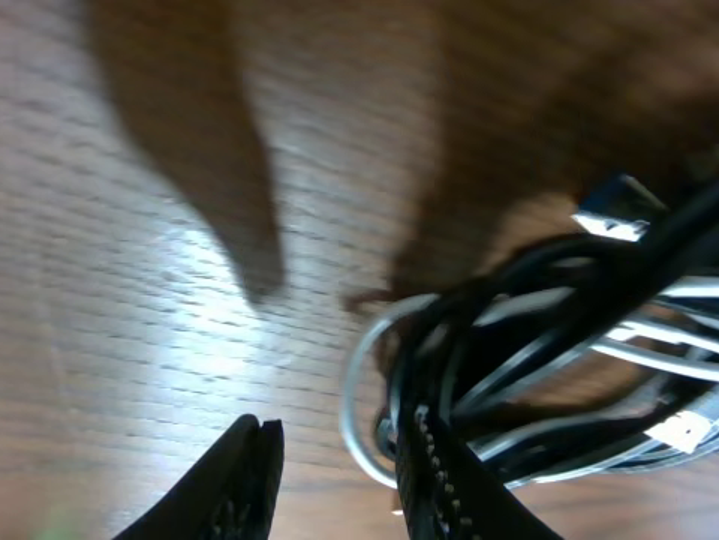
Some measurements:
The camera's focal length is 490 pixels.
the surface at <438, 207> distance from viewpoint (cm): 9.5
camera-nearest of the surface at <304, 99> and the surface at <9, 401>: surface at <304, 99>
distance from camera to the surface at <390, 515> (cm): 18.5
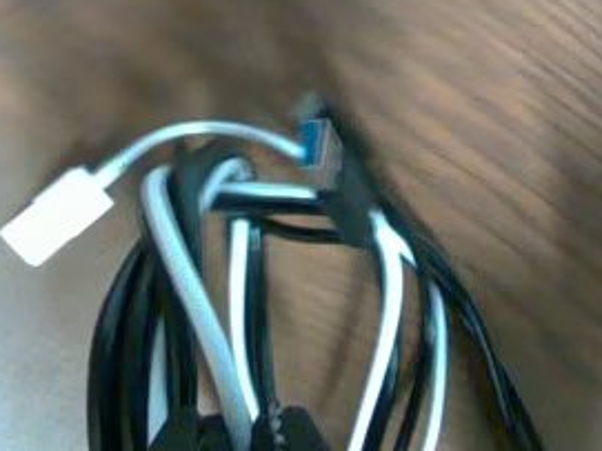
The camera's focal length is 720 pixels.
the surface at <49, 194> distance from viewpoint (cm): 19.0
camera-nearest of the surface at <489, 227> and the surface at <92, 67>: surface at <92, 67>
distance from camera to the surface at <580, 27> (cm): 26.2
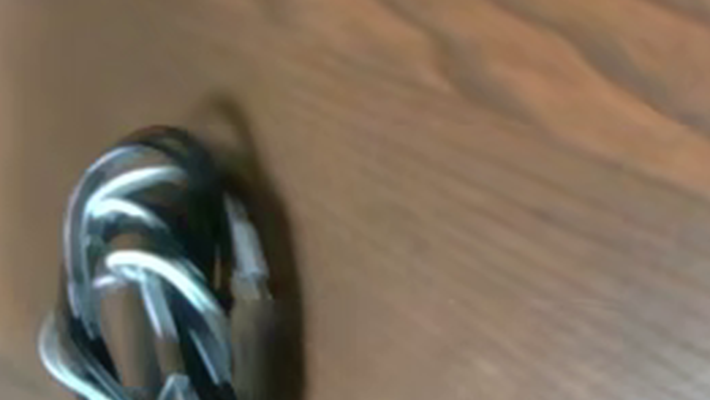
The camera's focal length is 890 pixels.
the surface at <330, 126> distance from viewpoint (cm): 24.4
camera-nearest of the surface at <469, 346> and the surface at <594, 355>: surface at <594, 355>
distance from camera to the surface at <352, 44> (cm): 24.0
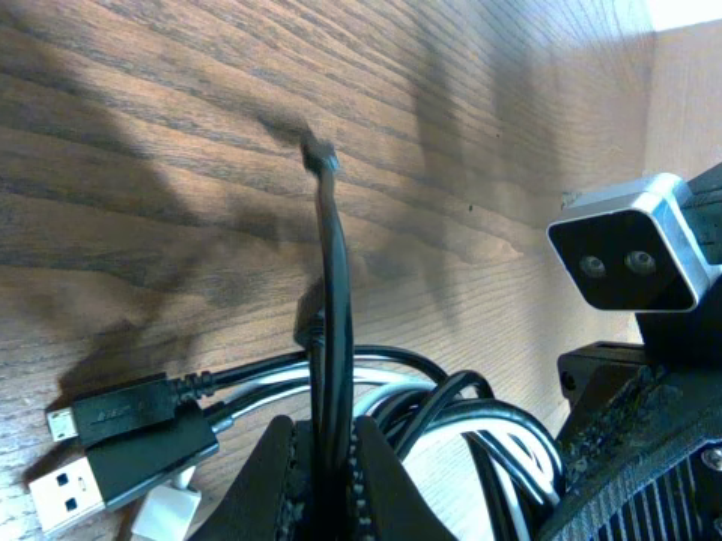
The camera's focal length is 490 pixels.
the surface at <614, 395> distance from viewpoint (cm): 16.5
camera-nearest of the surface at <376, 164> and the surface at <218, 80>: surface at <218, 80>
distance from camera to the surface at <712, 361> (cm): 17.1
